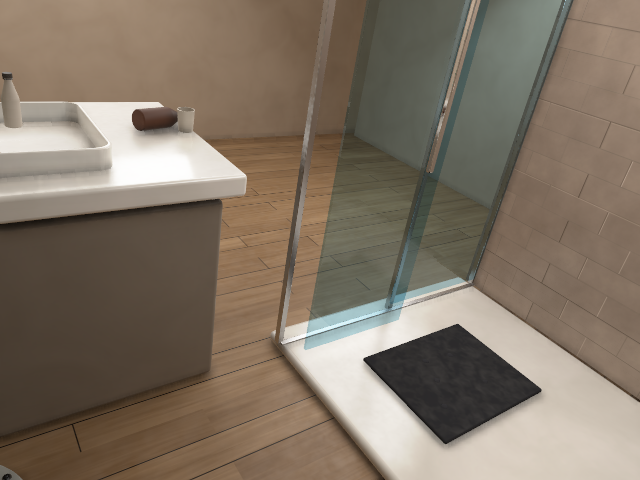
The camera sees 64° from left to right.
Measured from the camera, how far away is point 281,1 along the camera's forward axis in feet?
14.397

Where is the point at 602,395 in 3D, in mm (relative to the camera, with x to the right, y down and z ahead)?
(1261, 694, 2276)

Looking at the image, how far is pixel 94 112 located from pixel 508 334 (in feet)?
7.101

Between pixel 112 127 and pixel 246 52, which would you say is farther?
pixel 246 52

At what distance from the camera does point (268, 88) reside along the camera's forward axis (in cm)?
471.4

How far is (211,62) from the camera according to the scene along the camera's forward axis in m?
4.297

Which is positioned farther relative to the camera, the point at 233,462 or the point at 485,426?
the point at 485,426

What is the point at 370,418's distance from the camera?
1946mm

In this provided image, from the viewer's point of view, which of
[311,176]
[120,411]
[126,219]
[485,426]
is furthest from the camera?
[311,176]

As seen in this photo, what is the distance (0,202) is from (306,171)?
0.962 metres

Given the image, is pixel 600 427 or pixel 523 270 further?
pixel 523 270

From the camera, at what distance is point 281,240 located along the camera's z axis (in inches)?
124.97

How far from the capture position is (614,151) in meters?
2.215

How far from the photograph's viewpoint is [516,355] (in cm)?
243.5

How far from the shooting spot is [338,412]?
77.01 inches

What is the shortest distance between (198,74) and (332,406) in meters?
3.254

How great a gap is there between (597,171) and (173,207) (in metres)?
1.844

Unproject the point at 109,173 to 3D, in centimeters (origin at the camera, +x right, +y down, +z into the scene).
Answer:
(-63.5, -20.1, 153.9)

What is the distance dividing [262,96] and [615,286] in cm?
341.9

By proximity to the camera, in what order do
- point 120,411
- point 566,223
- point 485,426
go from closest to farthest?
point 120,411 < point 485,426 < point 566,223

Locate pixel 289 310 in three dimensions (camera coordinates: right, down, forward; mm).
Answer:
(-153, 353, 2552)

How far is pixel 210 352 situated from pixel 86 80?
9.062 ft

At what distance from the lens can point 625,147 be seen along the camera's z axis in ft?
7.138
